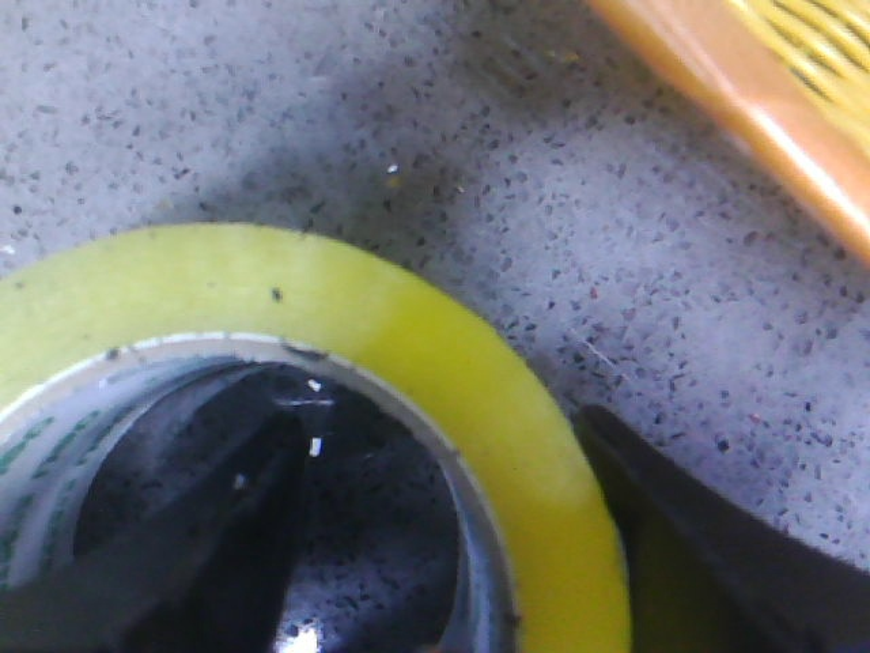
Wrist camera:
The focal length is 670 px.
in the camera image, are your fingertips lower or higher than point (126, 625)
Higher.
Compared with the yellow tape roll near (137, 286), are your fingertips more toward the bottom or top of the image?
Bottom.
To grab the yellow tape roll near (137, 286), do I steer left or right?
Left.
